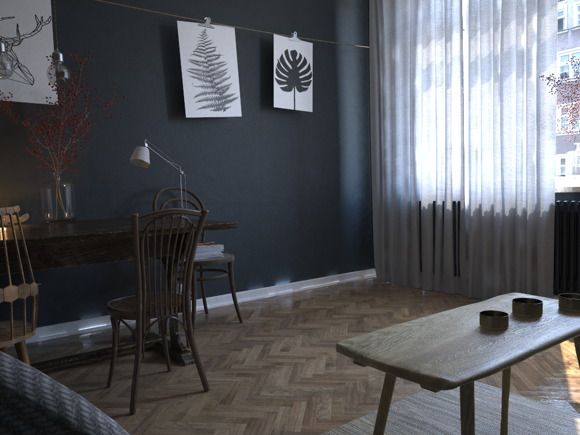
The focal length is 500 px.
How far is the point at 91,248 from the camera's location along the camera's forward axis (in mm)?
2287

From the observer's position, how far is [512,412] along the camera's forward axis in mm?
1919

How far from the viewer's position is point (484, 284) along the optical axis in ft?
12.2

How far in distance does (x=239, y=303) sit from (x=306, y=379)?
1.64 m

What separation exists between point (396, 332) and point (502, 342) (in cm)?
22

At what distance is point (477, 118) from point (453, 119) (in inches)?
9.3

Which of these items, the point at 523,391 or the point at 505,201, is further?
the point at 505,201

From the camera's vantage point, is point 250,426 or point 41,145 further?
point 41,145

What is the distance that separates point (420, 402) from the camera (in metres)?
2.03

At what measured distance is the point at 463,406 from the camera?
97cm

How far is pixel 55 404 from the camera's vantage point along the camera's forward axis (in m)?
0.36

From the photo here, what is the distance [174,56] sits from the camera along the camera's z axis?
3.56m

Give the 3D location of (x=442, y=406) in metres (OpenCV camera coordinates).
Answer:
(0.60, 0.72, 1.98)

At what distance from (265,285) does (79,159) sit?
173 centimetres

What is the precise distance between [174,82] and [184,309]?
200 centimetres

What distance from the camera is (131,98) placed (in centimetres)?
338

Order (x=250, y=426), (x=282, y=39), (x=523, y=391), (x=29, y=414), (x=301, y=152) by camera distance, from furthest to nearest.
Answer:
(x=301, y=152)
(x=282, y=39)
(x=523, y=391)
(x=250, y=426)
(x=29, y=414)

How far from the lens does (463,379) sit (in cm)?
88

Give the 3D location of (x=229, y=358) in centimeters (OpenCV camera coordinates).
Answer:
(-32, 70, 264)

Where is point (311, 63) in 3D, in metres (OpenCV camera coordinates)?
(0.18, -1.35, 4.19)

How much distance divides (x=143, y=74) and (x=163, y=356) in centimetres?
191

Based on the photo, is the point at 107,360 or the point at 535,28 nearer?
the point at 107,360

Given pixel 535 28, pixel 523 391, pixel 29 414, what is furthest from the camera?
pixel 535 28
